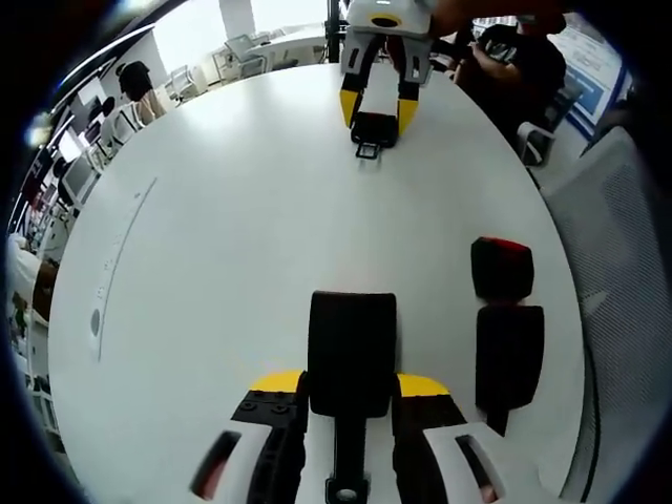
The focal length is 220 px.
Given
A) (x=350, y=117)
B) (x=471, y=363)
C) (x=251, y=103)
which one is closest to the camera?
(x=471, y=363)

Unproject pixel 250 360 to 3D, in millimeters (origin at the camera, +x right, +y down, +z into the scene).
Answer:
(-66, 65, 135)

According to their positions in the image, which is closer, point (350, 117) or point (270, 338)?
point (270, 338)

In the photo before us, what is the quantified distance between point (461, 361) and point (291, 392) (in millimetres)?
113

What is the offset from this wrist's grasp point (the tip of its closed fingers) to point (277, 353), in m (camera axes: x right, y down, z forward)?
(-0.049, 0.000, 0.021)

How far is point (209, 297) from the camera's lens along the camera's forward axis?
15.5 cm

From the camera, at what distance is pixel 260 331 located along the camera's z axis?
0.471 ft

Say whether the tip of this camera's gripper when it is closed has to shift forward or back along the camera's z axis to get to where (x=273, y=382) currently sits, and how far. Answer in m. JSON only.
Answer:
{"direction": "back", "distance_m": 0.029}

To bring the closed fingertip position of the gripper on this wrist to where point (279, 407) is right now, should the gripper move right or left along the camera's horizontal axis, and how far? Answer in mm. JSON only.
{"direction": "left", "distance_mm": 28}

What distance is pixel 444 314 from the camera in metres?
0.143

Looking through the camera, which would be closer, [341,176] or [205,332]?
[205,332]

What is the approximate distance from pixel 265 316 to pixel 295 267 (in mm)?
43

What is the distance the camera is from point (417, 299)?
0.485ft

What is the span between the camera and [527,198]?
0.185 m

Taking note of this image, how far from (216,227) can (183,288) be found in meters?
0.065

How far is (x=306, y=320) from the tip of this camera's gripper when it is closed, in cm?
4.8

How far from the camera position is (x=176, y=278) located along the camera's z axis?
163mm

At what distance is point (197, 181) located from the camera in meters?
0.216

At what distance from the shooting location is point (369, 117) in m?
0.209

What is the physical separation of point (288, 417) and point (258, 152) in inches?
10.36

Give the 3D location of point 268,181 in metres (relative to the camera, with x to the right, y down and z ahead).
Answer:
(-0.077, -0.087, 0.202)

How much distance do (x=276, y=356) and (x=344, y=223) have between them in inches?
4.46

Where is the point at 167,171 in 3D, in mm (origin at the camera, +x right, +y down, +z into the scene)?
(-278, -150, 240)

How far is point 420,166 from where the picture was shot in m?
0.203

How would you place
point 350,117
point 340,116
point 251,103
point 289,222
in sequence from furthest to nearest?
point 251,103 → point 340,116 → point 350,117 → point 289,222

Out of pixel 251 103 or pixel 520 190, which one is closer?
pixel 520 190

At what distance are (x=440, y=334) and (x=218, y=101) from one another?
1.964 ft
